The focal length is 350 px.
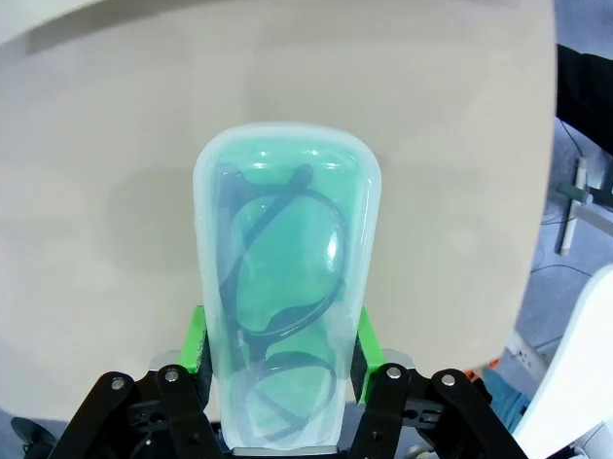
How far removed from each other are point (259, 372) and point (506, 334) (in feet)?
1.021

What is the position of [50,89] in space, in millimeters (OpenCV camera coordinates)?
(-162, -89, 169)

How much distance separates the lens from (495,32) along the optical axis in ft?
0.650

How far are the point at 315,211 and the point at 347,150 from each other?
0.021 m

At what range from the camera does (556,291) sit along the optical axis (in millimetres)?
1560

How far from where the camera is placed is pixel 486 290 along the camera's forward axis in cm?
29.0

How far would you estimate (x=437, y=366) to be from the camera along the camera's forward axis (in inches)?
12.58

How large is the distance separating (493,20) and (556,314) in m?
2.054

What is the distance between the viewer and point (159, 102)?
7.41 inches

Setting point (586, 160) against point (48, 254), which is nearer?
point (48, 254)

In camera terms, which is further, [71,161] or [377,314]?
[377,314]

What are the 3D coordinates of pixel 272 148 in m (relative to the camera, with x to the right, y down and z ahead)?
(-0.010, -0.024, 0.102)

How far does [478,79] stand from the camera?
21.1cm

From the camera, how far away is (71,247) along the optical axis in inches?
8.36

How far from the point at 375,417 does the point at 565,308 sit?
2210mm

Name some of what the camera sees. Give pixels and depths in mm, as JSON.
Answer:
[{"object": "green case", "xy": [283, 323], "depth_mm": 117}]

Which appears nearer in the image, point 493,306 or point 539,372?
point 493,306

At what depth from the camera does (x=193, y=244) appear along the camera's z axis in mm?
228
